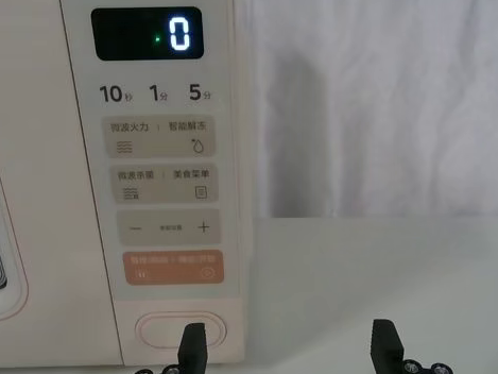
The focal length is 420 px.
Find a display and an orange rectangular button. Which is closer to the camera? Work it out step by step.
Display: pixel (159, 32), depth ~ 20.1 cm
Orange rectangular button: pixel (153, 267), depth ~ 24.8 cm
Depths: 20.1 < 24.8
Closer to the camera: display
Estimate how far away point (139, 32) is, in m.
0.20
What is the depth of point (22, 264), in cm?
24.7
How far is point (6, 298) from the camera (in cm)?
25.6
